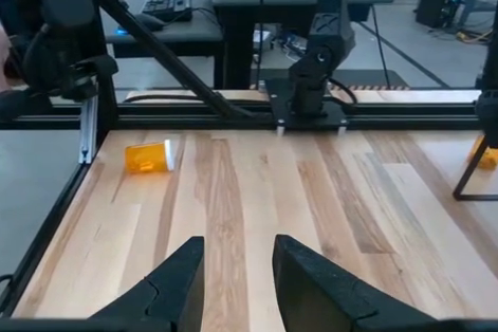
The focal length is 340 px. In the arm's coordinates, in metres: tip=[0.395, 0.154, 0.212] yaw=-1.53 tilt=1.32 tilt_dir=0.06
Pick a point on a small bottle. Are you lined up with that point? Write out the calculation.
Small bottle: at (150, 158)
Where the gripper would land if lowered vertically: below the picture
Error right in the picture ≈ -0.106 m
Error up in the picture ≈ 0.362 m
Picture right, in the arm's axes = (cos(yaw), sin(yaw)) = (cos(-1.53), sin(-1.53)) = (0.041, -0.999)
Picture up, in the arm's axes = (-sin(yaw), cos(yaw)) = (0.999, 0.041)
Move = error right × picture right + error up × picture up = -0.106 × (0.041, -0.999) + 0.362 × (0.999, 0.041) = (0.357, 0.121) m
Goal = tip + move = (0.395, 0.154) + (0.357, 0.121) = (0.752, 0.275) m
Distance to move = √(0.357² + 0.121²) = 0.377 m
Lined up (within 0.02 m)? 0.377 ≥ 0.02, so no
